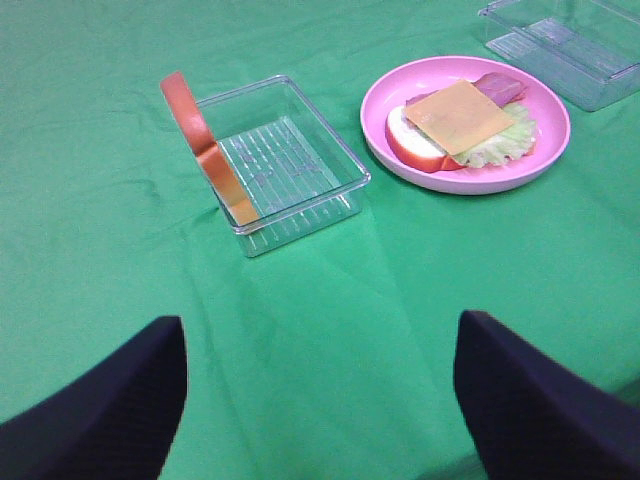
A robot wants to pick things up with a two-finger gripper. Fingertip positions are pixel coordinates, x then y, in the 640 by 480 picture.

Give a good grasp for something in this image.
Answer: [[146, 111], [207, 94]]

